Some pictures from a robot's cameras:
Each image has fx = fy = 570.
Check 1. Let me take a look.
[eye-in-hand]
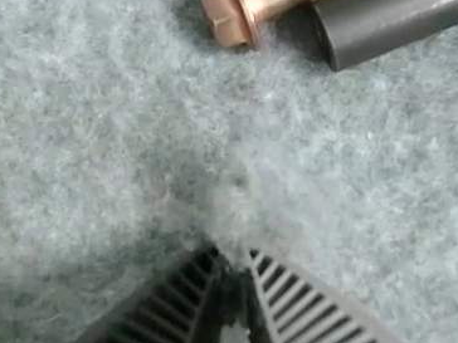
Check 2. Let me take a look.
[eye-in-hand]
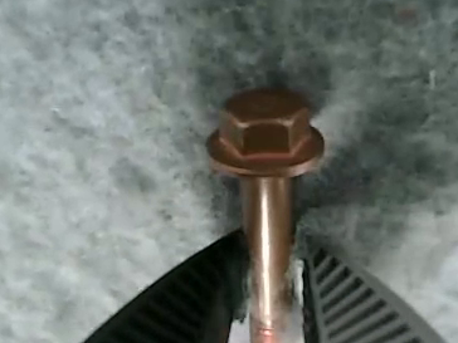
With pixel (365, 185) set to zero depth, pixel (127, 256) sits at 24 millimetres.
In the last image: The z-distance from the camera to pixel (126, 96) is 124 millimetres.
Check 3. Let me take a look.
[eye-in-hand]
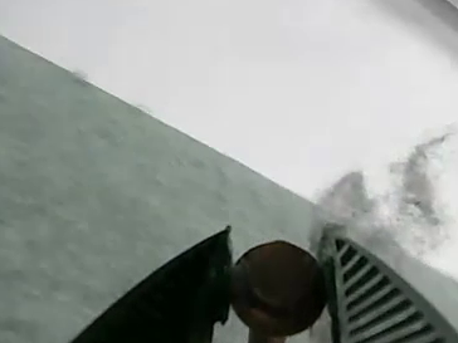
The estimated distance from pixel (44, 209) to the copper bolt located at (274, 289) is 275 millimetres.
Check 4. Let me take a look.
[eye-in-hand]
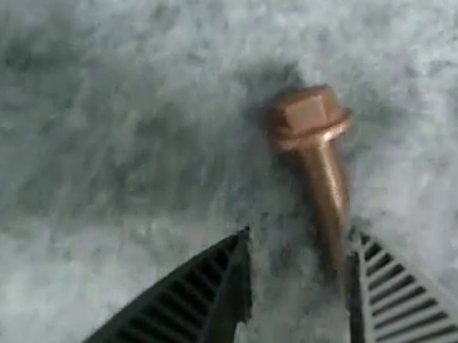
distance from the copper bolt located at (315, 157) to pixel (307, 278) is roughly 34 millimetres
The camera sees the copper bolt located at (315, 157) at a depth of 132 millimetres.
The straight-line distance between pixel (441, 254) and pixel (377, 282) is 48 millimetres.
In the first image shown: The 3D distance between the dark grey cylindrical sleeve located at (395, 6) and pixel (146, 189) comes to 70 millimetres.
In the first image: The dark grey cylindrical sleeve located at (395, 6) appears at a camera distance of 124 millimetres.
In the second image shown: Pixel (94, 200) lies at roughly 139 millimetres from the camera.
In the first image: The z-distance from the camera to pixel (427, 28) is 126 millimetres.
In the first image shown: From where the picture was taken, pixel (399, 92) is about 132 millimetres away.
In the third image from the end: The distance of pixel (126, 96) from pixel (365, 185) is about 55 millimetres.
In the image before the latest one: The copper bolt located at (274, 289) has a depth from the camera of 121 millimetres.
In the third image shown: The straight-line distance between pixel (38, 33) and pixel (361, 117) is 291 millimetres.
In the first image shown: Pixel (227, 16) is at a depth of 126 millimetres.
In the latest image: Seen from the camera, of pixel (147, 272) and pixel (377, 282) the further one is pixel (147, 272).
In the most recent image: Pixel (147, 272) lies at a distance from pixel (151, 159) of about 28 millimetres.
